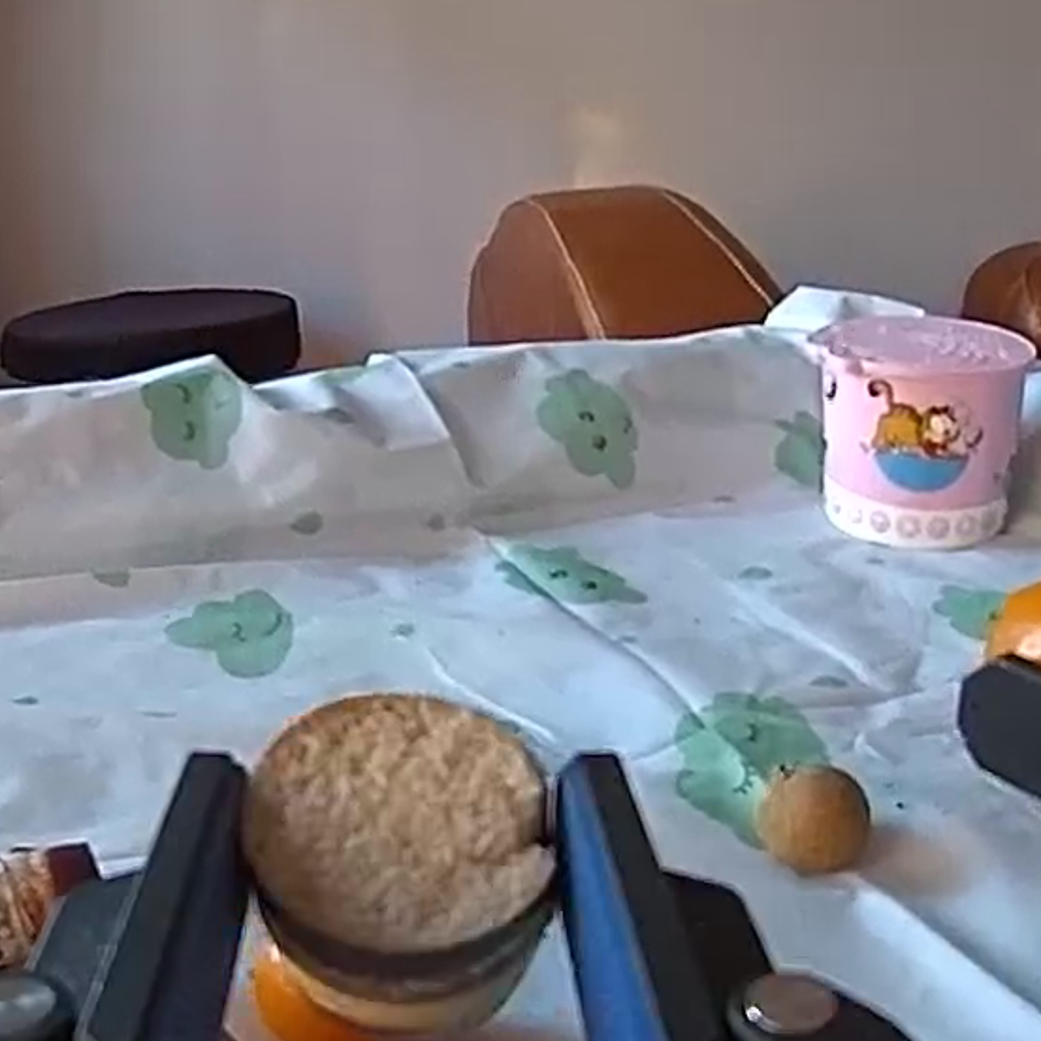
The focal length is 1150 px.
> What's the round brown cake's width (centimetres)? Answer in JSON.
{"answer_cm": 3.0}
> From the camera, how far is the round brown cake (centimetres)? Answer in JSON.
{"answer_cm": 11.1}
